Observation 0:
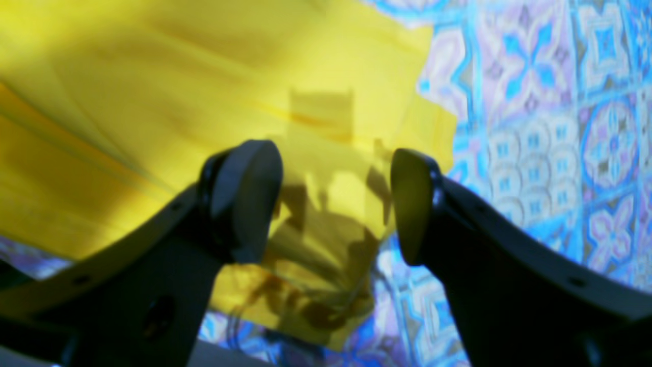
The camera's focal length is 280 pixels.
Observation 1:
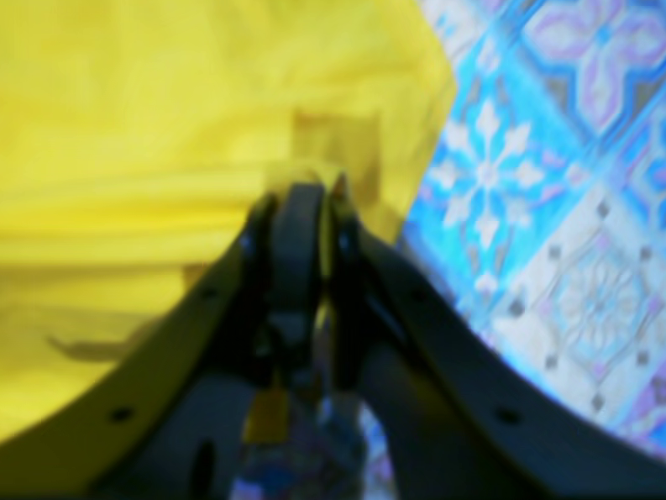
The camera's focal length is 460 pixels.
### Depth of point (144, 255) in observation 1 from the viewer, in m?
0.184 metres

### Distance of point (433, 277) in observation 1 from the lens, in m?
0.214 metres

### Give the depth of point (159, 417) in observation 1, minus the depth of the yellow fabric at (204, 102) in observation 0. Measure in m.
-0.101 metres

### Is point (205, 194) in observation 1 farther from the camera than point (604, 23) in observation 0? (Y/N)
N

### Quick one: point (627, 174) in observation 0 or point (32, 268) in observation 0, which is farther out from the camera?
Point (627, 174) in observation 0

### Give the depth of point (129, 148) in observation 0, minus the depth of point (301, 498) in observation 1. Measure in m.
-0.051 metres

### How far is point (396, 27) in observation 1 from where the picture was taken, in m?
0.208 metres

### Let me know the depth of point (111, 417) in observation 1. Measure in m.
0.057 metres

